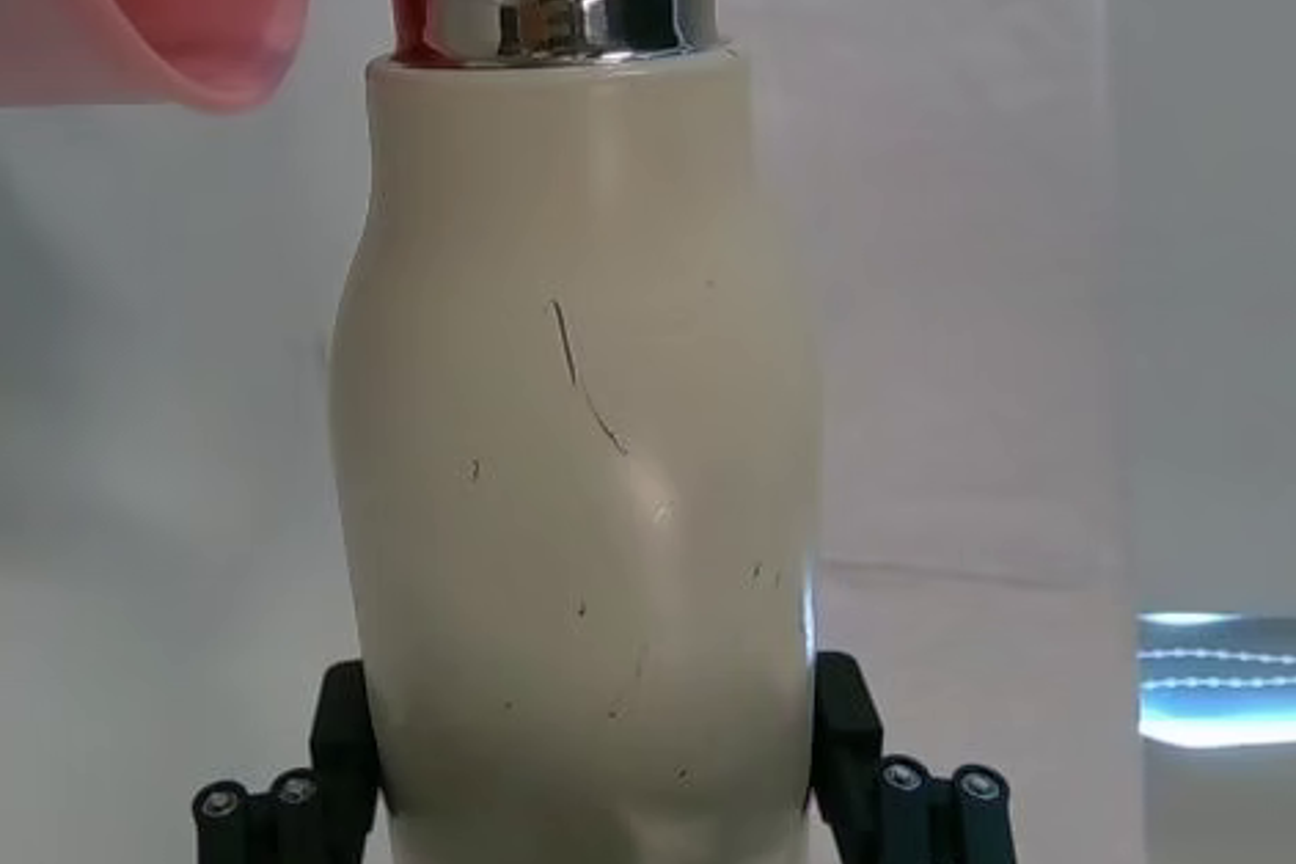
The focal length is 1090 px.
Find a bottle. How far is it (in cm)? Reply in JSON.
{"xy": [576, 400], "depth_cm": 12.4}
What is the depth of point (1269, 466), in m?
0.70
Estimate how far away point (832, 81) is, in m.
0.52
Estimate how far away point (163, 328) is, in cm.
26.9
